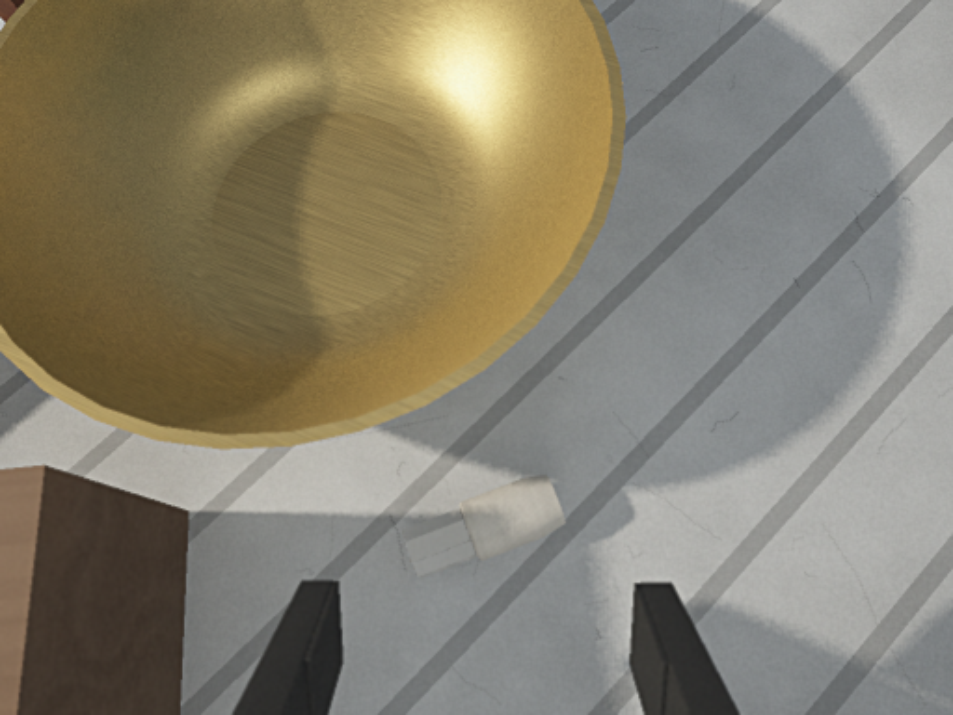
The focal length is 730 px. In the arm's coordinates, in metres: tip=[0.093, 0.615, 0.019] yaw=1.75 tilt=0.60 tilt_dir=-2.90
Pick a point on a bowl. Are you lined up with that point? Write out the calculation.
Bowl: pixel (293, 202)
Where the gripper would land, going straight down: (494, 620)
Offset right in the picture ≈ -0.058 m
Offset up in the picture ≈ 0.115 m
Picture right, in the arm's axes = (cos(yaw), sin(yaw)) = (cos(1.75), sin(1.75)) = (-0.178, 0.984)
Picture up, in the arm's axes = (-sin(yaw), cos(yaw)) = (-0.984, -0.178)
Move = offset right * picture right + offset up * picture up = -0.058 * (-0.178, 0.984) + 0.115 * (-0.984, -0.178) = (-0.103, -0.078) m
New position = tip + move = (0.093, 0.615) + (-0.103, -0.078) = (-0.010, 0.537) m
Length of the move = sqrt((-0.103)^2 + (-0.078)^2) = 0.129 m
Lined up (within 0.02 m)? 0.129 >= 0.02, so no
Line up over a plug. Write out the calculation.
Plug: pixel (484, 526)
Where the gripper would land, going straight down: (494, 620)
Offset right in the picture ≈ -0.002 m
Offset up in the picture ≈ 0.022 m
Picture right, in the arm's axes = (cos(yaw), sin(yaw)) = (cos(1.75), sin(1.75)) = (-0.178, 0.984)
Picture up, in the arm's axes = (-sin(yaw), cos(yaw)) = (-0.984, -0.178)
Move = offset right * picture right + offset up * picture up = -0.002 * (-0.178, 0.984) + 0.022 * (-0.984, -0.178) = (-0.021, -0.006) m
New position = tip + move = (0.093, 0.615) + (-0.021, -0.006) = (0.072, 0.609) m
Length of the move = sqrt((-0.021)^2 + (-0.006)^2) = 0.022 m
Lined up before the move (within 0.02 m)? 0.022 >= 0.02, so no
